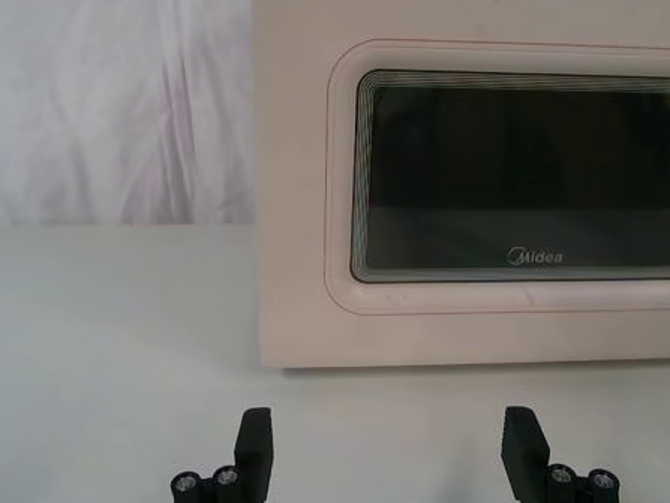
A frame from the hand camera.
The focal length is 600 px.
> Tell me the distance between the camera and the point at column 129, row 289.
0.500 metres
> The point at column 613, row 412 is how far from the camera?
0.358 metres
> What's the z-distance of the point at column 628, row 171 from the camera?
0.339 metres
> Compute the depth of the point at column 183, row 53 in camera coordinates.
0.623 metres
> Along the viewing direction, how far away is the point at column 303, row 437?
0.340 metres
> What's the distance between the point at column 303, row 437 and the point at column 639, row 186?
0.245 metres
> How far does the camera sit from the point at column 522, row 392?
0.375 metres
> i need the depth for the point at column 639, row 186
0.344 metres
